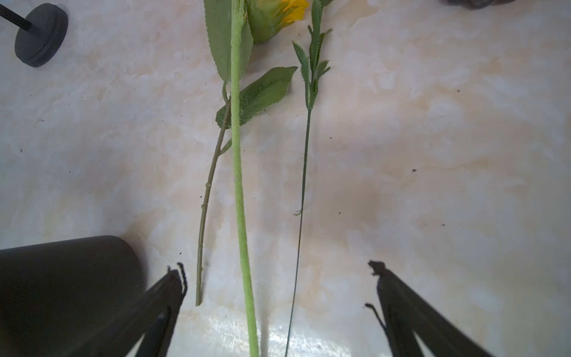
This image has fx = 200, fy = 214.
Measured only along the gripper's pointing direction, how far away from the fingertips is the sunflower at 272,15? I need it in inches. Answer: 6.4 inches or so.
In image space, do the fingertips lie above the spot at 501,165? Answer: No.
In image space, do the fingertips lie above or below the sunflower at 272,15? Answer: In the picture, the fingertips are below the sunflower at 272,15.
